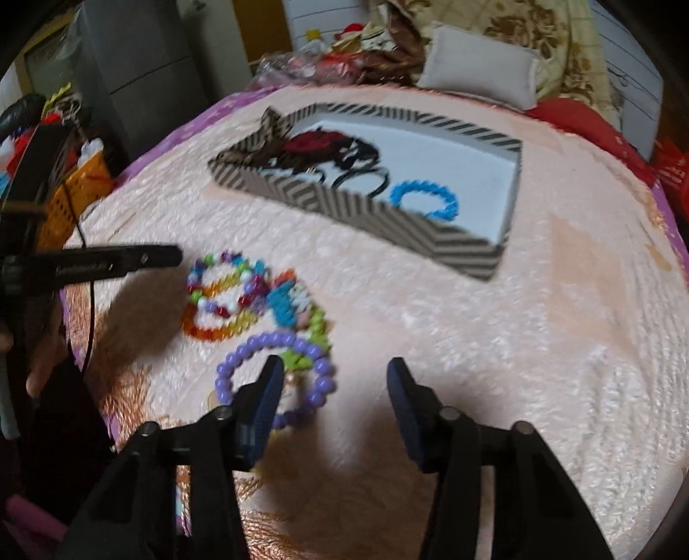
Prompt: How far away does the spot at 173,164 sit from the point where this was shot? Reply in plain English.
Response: The distance between the camera and the spot at 173,164 comes out to 413 millimeters.

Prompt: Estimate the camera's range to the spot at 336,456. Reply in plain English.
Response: From the lens, the spot at 336,456 is about 118 millimeters away.

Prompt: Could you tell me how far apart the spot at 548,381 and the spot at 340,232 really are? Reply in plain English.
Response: Between the spot at 548,381 and the spot at 340,232, the distance is 189 millimeters.

